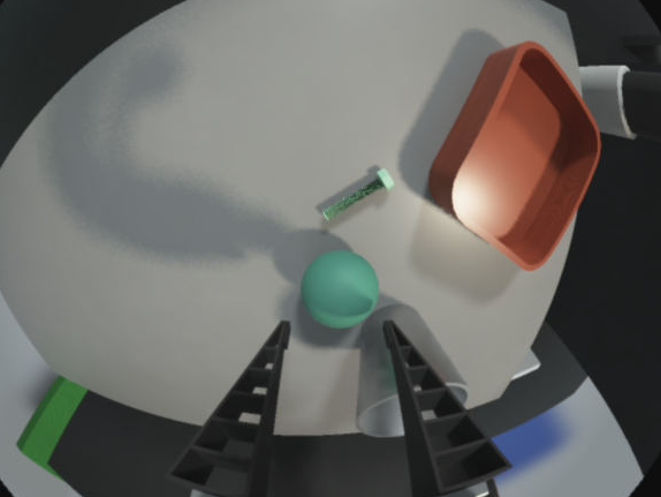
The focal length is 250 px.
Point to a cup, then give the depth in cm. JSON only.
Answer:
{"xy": [382, 375], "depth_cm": 14.3}

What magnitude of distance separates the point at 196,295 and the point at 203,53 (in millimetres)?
202

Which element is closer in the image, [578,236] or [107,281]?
[107,281]

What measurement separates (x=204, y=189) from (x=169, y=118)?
0.204 feet

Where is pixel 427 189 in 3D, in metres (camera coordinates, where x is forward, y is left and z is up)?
(0.165, -0.070, 0.042)

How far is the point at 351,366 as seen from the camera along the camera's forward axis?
24.8cm

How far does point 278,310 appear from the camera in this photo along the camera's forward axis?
0.691 feet

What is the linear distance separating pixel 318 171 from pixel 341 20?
0.108m

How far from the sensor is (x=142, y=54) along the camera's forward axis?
0.355 ft

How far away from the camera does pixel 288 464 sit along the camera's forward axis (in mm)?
413

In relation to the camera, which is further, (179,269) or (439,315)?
(439,315)

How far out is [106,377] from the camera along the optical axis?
0.310 metres

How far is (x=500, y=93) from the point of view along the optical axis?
0.100 metres

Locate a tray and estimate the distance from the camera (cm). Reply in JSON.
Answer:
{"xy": [518, 155], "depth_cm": 14.8}

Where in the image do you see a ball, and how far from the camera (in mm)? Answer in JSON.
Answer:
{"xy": [340, 288], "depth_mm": 142}

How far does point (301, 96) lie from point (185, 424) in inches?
31.38

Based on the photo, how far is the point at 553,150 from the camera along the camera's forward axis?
5.64 inches

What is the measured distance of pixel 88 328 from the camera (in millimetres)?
241

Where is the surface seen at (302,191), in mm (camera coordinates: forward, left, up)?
(165, 19, 38)

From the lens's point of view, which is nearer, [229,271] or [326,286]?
[326,286]

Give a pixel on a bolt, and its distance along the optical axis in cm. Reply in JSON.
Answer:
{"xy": [359, 195], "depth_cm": 15.7}
